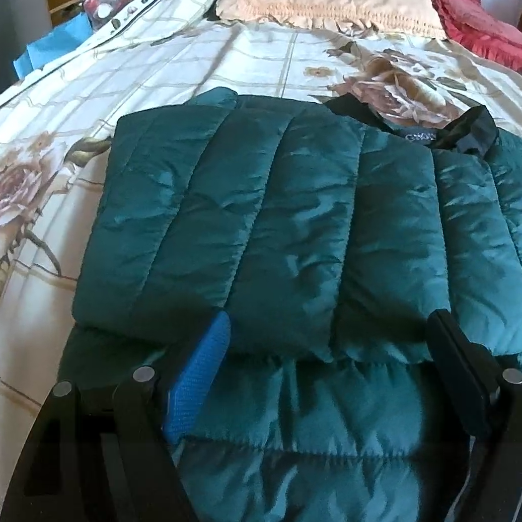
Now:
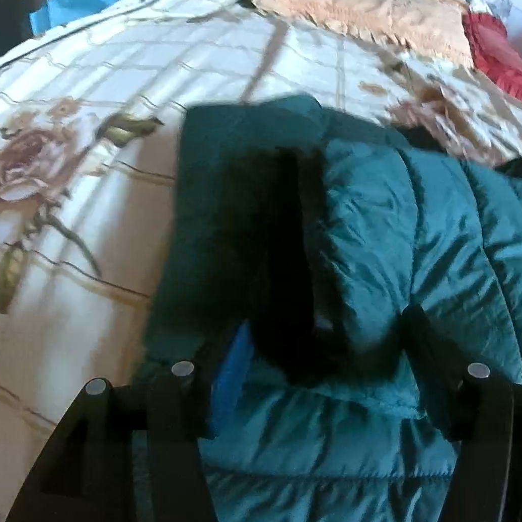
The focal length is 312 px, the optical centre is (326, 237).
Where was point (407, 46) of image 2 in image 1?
[374, 28]
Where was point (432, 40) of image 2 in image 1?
[398, 18]
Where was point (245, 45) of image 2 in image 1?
[198, 56]
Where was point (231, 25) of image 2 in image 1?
[190, 40]
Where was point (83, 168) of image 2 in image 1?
[51, 188]
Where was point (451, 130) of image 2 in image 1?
[401, 96]
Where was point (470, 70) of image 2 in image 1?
[443, 41]
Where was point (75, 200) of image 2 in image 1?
[44, 215]
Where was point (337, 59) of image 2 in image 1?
[286, 52]
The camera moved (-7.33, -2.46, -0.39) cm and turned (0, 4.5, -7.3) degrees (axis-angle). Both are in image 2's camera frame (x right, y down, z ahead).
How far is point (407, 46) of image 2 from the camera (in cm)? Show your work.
In image 1: (374, 28)
Lens distortion: too large to triangulate
Depth ≈ 69.9 cm
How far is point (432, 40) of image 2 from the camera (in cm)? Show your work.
In image 1: (398, 18)
Lens distortion: too large to triangulate
Depth ≈ 69.3 cm
